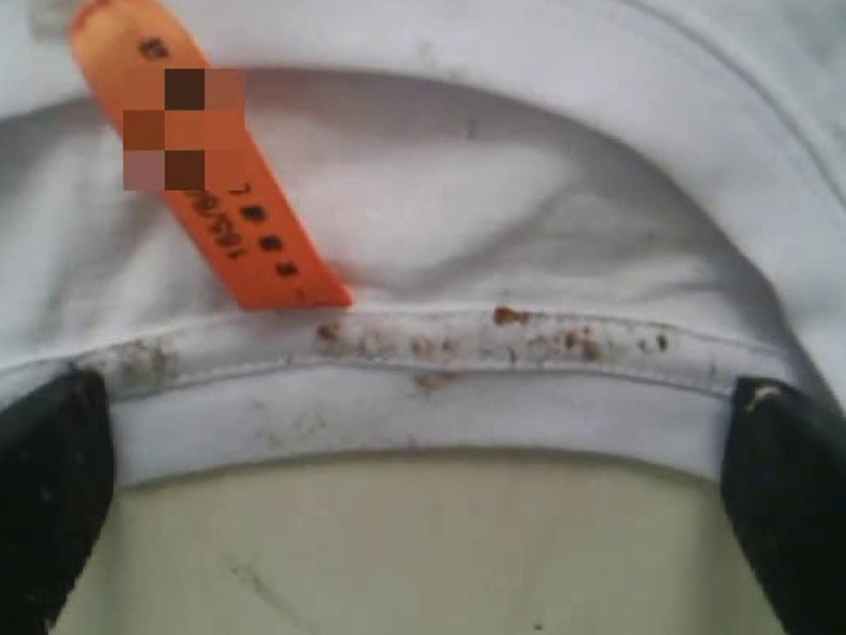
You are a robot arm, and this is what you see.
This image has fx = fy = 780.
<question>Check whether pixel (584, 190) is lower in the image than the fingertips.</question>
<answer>no</answer>
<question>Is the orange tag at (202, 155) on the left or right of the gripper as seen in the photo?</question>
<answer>left</answer>
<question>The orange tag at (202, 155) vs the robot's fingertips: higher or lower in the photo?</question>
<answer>higher</answer>
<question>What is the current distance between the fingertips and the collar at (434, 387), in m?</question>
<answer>~0.007 m</answer>
